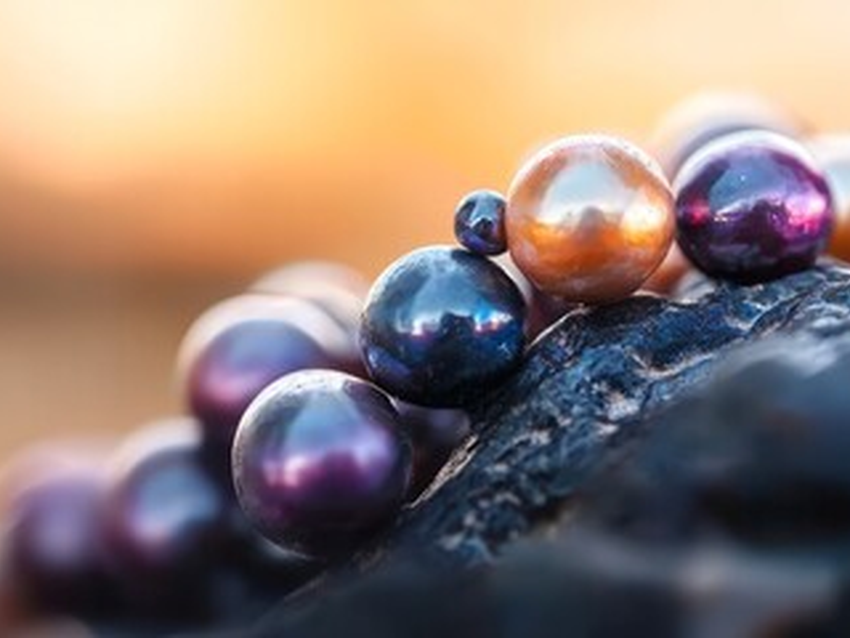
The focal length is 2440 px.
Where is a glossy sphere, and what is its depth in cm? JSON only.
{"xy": [166, 517], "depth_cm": 13.9}
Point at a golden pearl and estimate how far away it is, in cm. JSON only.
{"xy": [588, 219], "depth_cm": 12.1}
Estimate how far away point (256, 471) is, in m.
0.122
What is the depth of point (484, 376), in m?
0.123
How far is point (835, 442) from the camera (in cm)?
11.0
